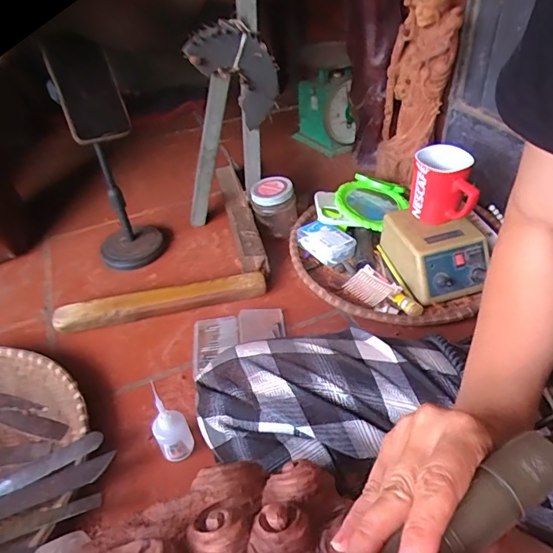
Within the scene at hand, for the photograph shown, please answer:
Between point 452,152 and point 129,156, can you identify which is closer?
point 452,152

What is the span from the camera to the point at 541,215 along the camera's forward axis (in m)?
0.35

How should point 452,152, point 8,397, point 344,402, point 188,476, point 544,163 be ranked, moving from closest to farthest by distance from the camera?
point 544,163, point 344,402, point 188,476, point 8,397, point 452,152

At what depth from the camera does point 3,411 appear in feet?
1.83

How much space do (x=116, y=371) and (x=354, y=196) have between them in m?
0.46

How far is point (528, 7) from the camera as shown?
642mm

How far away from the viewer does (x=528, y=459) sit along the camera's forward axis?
0.724 feet

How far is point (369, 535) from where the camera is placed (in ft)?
0.69

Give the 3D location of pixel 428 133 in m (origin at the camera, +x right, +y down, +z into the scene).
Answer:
(0.263, -0.247, 0.794)

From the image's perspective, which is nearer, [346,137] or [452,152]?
[452,152]

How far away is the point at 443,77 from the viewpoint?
72.4cm

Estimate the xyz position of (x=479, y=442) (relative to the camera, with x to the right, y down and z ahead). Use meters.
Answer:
(0.103, 0.084, 0.232)

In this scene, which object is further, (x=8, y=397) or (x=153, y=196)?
(x=153, y=196)

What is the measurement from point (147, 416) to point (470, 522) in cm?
42.2

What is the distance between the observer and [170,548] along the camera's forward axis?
0.25m

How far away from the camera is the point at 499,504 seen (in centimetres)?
21.3

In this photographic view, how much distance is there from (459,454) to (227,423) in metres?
0.23

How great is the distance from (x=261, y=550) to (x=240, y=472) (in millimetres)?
68

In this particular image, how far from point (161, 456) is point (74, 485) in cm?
9.0

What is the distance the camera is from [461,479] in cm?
21.5

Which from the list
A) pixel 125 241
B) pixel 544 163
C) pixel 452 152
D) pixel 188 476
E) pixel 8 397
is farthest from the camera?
pixel 125 241

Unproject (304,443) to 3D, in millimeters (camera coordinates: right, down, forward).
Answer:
(23, 137, 375)

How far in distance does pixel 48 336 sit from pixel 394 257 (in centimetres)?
51.8
